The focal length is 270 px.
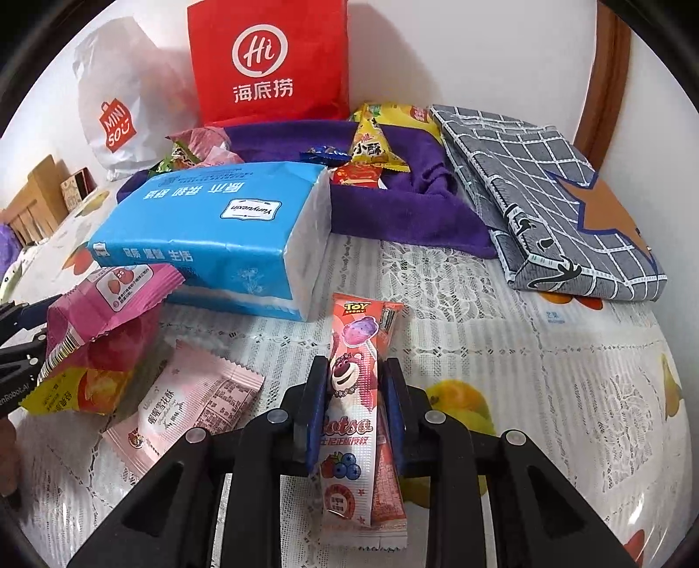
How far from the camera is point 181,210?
11.6 cm

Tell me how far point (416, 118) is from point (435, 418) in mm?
394

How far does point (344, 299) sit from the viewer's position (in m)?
0.133

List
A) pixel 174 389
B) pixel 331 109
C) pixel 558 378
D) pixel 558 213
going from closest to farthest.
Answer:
pixel 174 389 → pixel 558 378 → pixel 558 213 → pixel 331 109

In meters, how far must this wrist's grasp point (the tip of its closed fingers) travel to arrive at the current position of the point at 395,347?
0.024

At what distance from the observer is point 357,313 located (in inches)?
4.88

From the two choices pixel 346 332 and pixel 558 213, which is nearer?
pixel 346 332

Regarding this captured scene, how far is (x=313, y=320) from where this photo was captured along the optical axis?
14.7 centimetres

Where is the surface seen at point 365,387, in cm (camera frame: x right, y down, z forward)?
(0.4, 3.4, 9.7)

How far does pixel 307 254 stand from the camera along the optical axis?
13.5cm

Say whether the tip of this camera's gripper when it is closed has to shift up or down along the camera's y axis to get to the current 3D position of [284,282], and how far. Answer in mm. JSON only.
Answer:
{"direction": "up", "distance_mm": 43}

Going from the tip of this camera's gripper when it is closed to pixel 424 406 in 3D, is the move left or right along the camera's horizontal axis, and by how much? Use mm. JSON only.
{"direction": "right", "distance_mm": 22}

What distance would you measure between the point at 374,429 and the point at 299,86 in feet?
1.255

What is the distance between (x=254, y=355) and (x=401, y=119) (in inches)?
14.17

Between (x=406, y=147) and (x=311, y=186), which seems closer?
(x=311, y=186)

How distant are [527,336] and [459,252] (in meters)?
0.079

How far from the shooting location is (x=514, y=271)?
0.163 metres

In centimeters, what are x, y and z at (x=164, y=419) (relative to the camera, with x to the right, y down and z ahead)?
(-8.1, 5.2, 8.5)

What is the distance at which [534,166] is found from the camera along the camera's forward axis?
0.887 ft

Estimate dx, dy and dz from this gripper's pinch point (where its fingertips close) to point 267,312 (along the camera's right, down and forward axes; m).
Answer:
(-0.048, -0.028, 0.010)

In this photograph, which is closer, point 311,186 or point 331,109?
point 311,186

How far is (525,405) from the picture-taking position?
0.114 m

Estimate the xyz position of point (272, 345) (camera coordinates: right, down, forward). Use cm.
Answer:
(-4.3, 2.5, 13.5)

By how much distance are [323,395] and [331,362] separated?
1.8cm

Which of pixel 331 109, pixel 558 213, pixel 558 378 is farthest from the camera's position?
pixel 331 109

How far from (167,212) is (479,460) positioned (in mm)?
175

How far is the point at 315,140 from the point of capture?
316 mm
